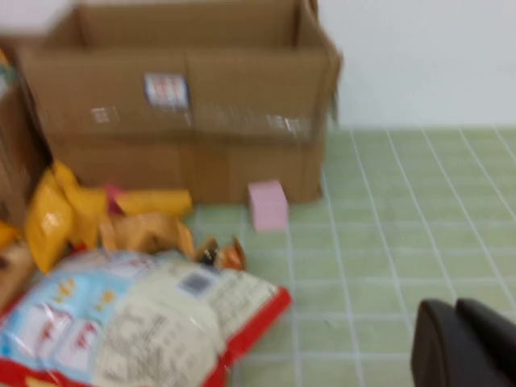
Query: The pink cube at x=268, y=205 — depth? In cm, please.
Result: Somewhere near 51.3 centimeters.
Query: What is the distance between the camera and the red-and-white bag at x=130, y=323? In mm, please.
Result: That's 354 millimeters.
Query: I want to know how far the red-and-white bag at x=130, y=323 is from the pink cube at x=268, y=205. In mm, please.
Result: Close to 207 millimeters.
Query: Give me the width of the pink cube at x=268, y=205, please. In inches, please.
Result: The pink cube at x=268, y=205: about 1.7 inches.
